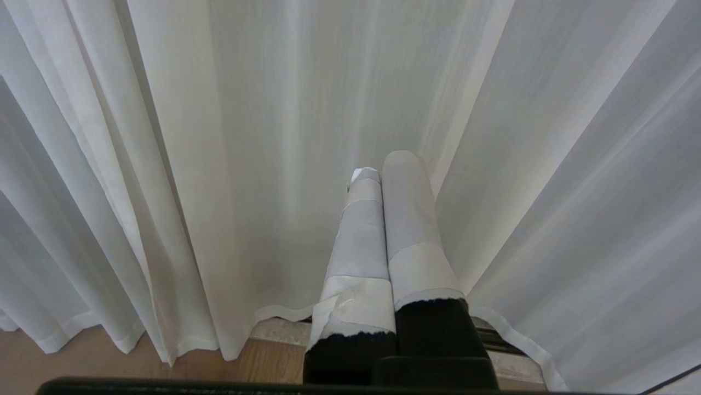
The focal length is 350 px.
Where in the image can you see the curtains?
(247, 136)

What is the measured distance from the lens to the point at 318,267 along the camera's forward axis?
2.716 ft

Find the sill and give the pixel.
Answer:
(280, 329)

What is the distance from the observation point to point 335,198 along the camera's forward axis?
25.82 inches
